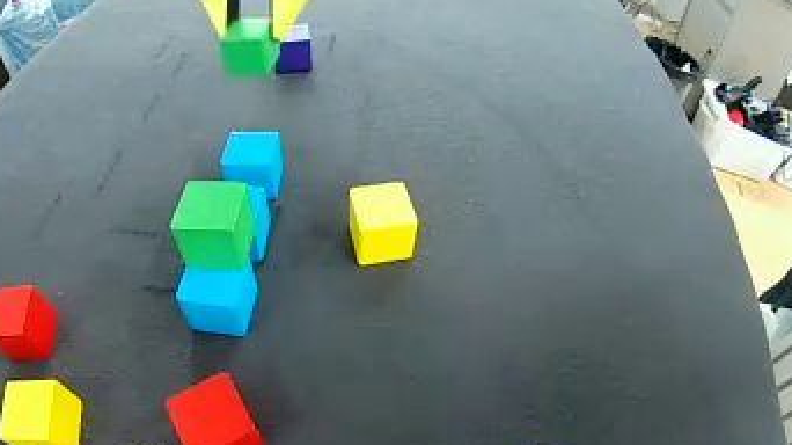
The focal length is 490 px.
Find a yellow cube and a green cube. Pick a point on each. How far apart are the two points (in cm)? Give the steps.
Yellow cube: pixel (380, 214), depth ≈ 24.6 cm
Green cube: pixel (211, 225), depth ≈ 20.6 cm
Gap in the image plane ≈ 7.7 cm
Depth gap = 24.6 - 20.6 = 4.0 cm
Straight-line distance = √(gap in the image plane² + depth gap²) = √(7.7² + 4.0²) = 8.7 cm
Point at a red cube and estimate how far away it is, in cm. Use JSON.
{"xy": [216, 429], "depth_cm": 18.6}
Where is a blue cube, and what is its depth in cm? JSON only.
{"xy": [216, 297], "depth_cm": 21.9}
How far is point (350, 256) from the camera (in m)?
0.270
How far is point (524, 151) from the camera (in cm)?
31.8
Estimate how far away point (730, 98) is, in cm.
131.3
